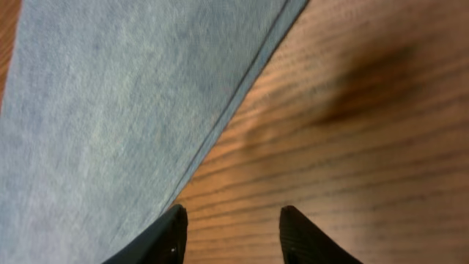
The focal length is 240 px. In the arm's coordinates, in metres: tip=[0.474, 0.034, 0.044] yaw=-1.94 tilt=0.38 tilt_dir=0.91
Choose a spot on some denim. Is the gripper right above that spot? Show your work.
Denim: at (134, 72)
Where the gripper would land: (263, 165)
Offset right in the picture ≈ -0.090 m
Offset up in the picture ≈ 0.050 m
Picture right, in the arm's axes = (cos(yaw), sin(yaw)) = (cos(-1.94), sin(-1.94)) = (-0.361, -0.933)
Picture up, in the arm's axes = (-sin(yaw), cos(yaw)) = (0.933, -0.361)
Move = offset right · picture right + offset up · picture up = -0.090 · (-0.361, -0.933) + 0.050 · (0.933, -0.361) = (0.079, 0.066) m
Target = tip + move = (0.474, 0.034) + (0.079, 0.066) = (0.553, 0.100) m
Distance to move = √(0.079² + 0.066²) = 0.103 m
Lined up (within 0.02 m)? 0.103 ≥ 0.02, so no
